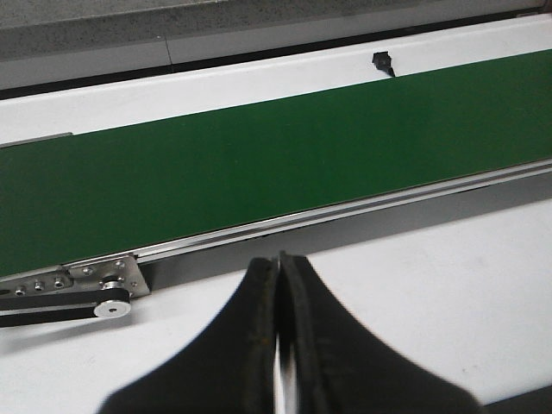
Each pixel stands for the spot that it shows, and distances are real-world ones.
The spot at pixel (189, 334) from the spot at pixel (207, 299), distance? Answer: 3.3 centimetres
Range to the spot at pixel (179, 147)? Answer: 40.6 centimetres
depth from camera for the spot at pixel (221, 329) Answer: 7.9 centimetres
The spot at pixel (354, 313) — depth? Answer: 37.0 centimetres
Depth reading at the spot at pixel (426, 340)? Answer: 35.5 centimetres
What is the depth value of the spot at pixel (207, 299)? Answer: 38.3 centimetres
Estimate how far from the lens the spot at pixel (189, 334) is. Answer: 36.3 centimetres
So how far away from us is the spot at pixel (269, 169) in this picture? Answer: 38.6 centimetres
